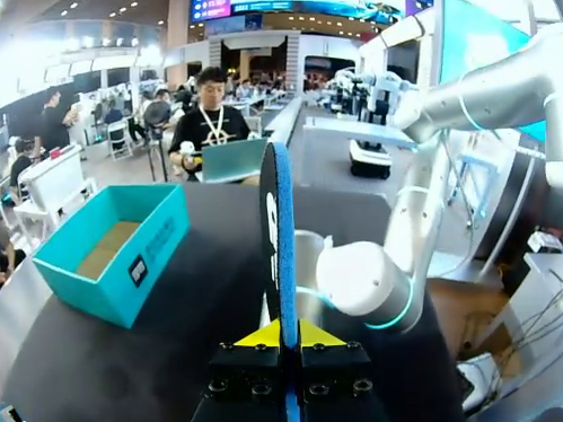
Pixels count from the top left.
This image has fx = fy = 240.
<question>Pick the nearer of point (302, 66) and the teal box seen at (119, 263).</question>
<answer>teal box seen at (119, 263)</answer>
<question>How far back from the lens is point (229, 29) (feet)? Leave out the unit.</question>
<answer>16.1</answer>
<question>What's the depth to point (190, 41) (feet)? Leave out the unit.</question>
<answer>16.3</answer>
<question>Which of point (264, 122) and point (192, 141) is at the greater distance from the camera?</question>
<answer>point (264, 122)</answer>
